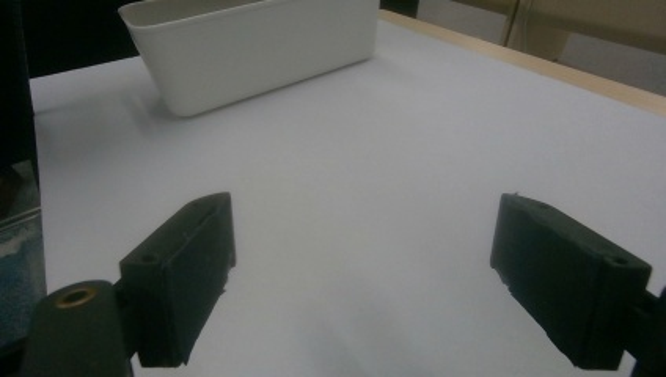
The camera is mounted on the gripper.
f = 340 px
Question: For point (x=161, y=355) and point (x=62, y=52), whose distance to the camera is larger?
A) point (x=62, y=52)
B) point (x=161, y=355)
Answer: A

Question: What is the depth value of point (x=332, y=172)?
A) 139 mm
B) 284 mm
C) 1186 mm
D) 581 mm
Answer: B

Question: From where this photo was taken, how far away is point (x=214, y=69)?
A) 162 mm
B) 235 mm
C) 339 mm
Answer: C

Question: What depth does the camera see point (x=619, y=314) at?
A) 68 mm
B) 42 mm
Answer: A

Question: Give me the range from the camera to point (x=517, y=248).
A) 34 mm
B) 147 mm
C) 56 mm
D) 91 mm
Answer: D

Question: How long would a straight line from point (x=332, y=172) to point (x=62, y=52) be?
A) 306 mm
B) 583 mm
Answer: B

